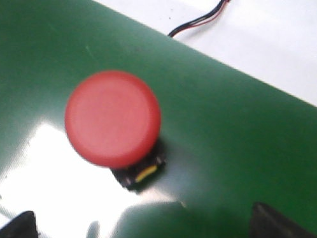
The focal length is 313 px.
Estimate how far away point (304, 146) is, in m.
0.19
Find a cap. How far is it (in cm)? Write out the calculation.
Pixel: (112, 119)
Opposite edges: (79, 85), (147, 154)
Span in pixels = sqrt((147 - 79)^2 + (154 - 85)^2) = 97 px
Actual span ≈ 3.7 cm
Depth = focal length * actual span / span in pixels = 313 * 3.7 / 97 = 11.9 cm
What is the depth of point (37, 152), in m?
0.20
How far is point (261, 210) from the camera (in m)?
0.11
